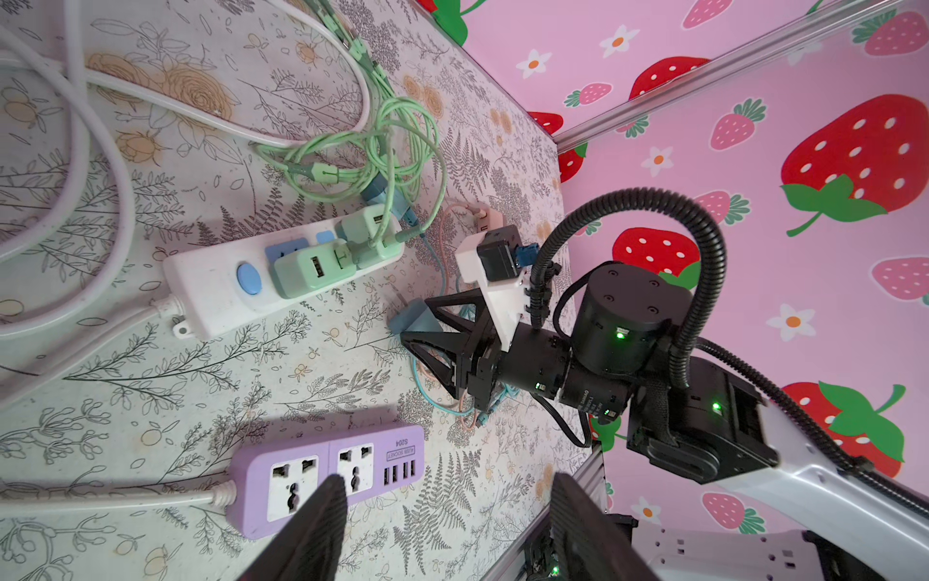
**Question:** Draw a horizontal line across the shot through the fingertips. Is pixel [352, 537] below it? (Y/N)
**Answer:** Y.

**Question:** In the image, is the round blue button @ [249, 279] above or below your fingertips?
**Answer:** The round blue button @ [249, 279] appears above the fingertips in the image.

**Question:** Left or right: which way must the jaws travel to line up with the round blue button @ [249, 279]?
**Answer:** That's left.

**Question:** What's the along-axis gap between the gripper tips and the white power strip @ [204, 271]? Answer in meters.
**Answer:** Around 0.123 m forward.

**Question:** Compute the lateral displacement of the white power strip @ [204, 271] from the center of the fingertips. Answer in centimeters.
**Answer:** Something like 15.2 cm left.

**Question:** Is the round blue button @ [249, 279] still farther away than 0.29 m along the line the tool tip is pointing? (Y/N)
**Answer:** N

